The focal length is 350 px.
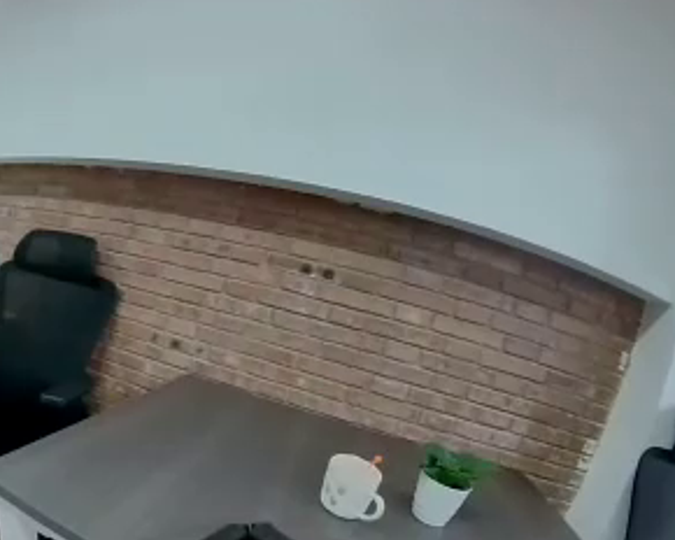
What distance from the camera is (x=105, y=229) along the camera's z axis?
117.1 centimetres

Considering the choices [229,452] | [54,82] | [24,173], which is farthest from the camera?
[24,173]

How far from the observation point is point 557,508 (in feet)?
3.310

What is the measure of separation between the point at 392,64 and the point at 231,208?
664 mm

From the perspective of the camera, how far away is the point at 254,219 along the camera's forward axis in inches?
45.15

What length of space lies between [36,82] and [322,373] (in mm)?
1648

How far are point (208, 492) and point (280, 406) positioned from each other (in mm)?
555

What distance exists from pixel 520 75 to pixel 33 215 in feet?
6.134

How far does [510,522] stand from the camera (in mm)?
681

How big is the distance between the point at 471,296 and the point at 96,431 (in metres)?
1.078

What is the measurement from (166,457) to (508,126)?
47.71 inches

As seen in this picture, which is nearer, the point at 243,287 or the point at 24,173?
the point at 243,287

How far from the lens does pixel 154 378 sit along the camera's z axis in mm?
1103

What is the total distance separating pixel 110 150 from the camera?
1.057 m

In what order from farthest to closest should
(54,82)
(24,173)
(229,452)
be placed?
(24,173)
(54,82)
(229,452)

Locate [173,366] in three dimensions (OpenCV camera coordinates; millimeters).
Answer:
(-571, 327, 1106)

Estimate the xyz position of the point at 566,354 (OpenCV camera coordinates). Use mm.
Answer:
(754, 239, 1070)

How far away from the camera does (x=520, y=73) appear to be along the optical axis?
1.024 m

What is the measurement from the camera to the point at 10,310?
0.962 meters

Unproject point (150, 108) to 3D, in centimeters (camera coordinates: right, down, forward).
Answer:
(-59.1, -57.0, 106.0)

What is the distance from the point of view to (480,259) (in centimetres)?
111.0

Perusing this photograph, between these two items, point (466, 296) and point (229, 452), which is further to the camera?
point (466, 296)

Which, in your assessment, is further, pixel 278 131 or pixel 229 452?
pixel 278 131
